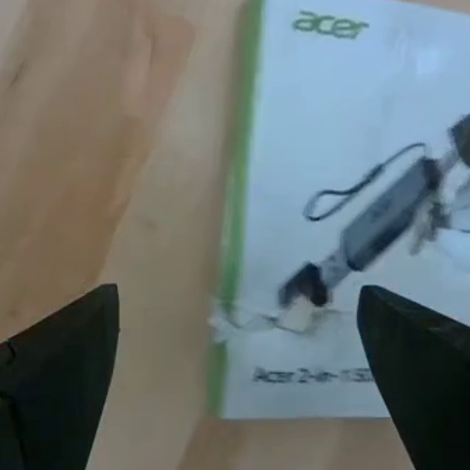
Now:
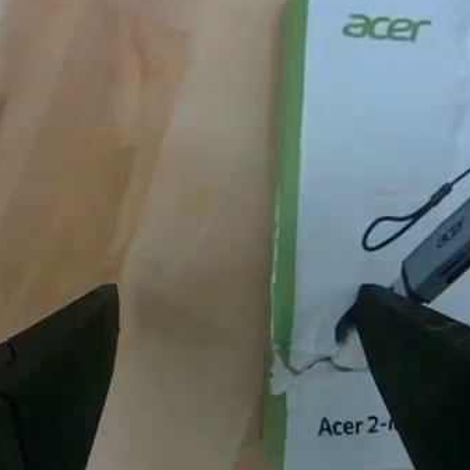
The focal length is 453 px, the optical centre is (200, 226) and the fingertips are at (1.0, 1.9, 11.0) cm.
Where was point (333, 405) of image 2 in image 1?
[269, 357]
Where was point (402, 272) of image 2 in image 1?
[341, 242]
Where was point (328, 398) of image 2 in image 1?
[265, 350]
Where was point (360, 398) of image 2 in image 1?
[294, 353]
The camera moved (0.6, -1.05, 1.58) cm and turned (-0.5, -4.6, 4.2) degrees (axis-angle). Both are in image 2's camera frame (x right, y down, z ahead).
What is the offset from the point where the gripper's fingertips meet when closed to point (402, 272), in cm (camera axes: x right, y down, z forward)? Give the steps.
In image 1: (341, 242)
Lens distortion: small
Without the rotation = (341, 242) rotated by (0.5, 4.6, -4.2) degrees = (383, 226)
Disparity in y = 226 − 272 = -46 px
Pixels from centre = 226 − 226 = 0 px
Depth = (focal length × move down − pixels from centre × move ahead) ÷ disparity = (453 × (-1.05) − 0 × 1.58) ÷ (-46) = (-475.65 − 0) ÷ (-46) = -475.65 ÷ (-46) = 10.3 cm
Right of the camera = (x − centre x) × depth ÷ focal length = (402 − 200) × 10.3 ÷ 453 = 4.6 cm
Down from the camera = (y − centre y) × depth ÷ focal length = (272 − 226) × 10.3 ÷ 453 = 1.0 cm
Offset = (right, down, depth) − fingertips = (4.6, 1.0, 10.3) − (1.0, 1.9, 11.0) = (3.6, -0.9, -0.7) cm
Would closing now pinch that exact spot? maybe
